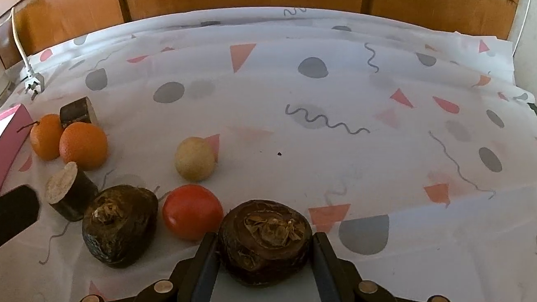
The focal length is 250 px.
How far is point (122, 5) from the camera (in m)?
0.295
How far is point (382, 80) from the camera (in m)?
0.227
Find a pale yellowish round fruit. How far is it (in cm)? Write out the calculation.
Pixel: (195, 158)
Edges: (174, 158), (217, 161)
Size in pixels = √((217 − 174)² + (161 − 158)²) = 43 px
True size ≈ 2.7 cm
Depth = focal length × true size ÷ size in pixels = 250 × 2.7 ÷ 43 = 15.7 cm
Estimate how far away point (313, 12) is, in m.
0.312
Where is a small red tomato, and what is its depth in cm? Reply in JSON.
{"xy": [193, 211], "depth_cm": 12.0}
